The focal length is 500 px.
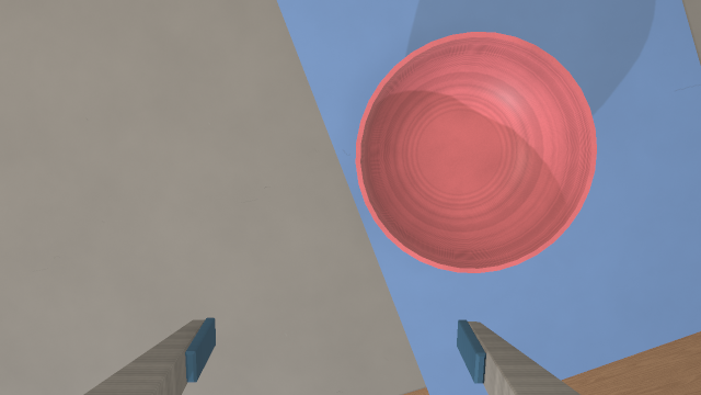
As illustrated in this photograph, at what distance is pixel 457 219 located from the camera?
34.9cm

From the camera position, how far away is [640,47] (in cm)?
34.3

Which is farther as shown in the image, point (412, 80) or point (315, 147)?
point (315, 147)

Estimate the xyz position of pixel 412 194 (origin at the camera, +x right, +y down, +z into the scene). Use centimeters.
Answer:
(4.3, -0.2, 34.9)

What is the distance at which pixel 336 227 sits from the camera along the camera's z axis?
36.3 centimetres

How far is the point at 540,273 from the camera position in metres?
0.365

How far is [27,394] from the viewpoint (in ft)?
1.258

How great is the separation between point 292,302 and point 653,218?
26.9cm

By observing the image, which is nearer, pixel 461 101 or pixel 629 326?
pixel 461 101

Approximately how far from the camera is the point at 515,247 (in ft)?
1.055

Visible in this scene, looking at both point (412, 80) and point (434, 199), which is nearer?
point (412, 80)

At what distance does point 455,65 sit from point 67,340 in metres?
0.347

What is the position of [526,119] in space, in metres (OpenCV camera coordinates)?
(0.119, -0.053, 0.337)

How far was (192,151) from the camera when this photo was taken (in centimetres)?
35.7

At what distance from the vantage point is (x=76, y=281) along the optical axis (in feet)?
1.217

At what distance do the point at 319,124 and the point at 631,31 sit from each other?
8.83 inches

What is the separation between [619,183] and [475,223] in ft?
0.357
